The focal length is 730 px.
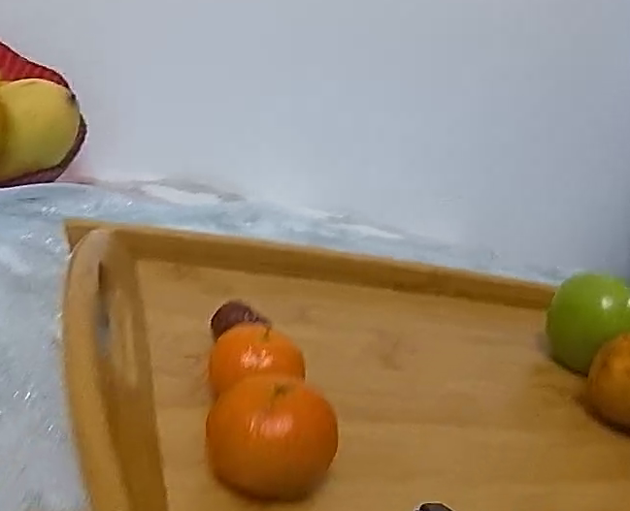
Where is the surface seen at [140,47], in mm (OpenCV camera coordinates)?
(-168, -211, 692)

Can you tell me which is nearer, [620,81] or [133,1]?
[133,1]

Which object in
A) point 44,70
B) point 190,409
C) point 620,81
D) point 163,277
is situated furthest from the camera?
point 620,81

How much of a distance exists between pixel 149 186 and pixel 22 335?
0.372 metres

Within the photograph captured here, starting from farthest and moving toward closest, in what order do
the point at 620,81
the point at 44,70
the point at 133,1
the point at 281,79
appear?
the point at 620,81
the point at 281,79
the point at 133,1
the point at 44,70

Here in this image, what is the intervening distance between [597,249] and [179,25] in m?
0.576

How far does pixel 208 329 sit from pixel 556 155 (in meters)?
0.628

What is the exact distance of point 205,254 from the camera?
40.8cm

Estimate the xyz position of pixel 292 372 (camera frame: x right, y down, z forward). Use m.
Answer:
(-0.008, 0.043, 0.265)

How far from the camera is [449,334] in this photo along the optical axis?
1.316 ft

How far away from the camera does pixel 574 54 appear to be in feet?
2.626

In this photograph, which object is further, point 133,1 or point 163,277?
point 133,1

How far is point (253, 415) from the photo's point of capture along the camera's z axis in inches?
8.39

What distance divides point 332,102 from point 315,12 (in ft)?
0.319

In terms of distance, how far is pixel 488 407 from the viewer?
32.5 centimetres

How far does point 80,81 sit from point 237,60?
16.0cm

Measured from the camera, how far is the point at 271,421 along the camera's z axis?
213mm

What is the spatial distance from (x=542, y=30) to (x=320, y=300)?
54.3 centimetres

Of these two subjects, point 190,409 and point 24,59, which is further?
point 24,59

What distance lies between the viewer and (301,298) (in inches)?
15.59

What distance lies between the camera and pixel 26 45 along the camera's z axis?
2.174 ft

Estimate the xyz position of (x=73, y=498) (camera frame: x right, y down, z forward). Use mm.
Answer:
(-75, 77, 211)

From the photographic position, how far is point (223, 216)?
56.0cm
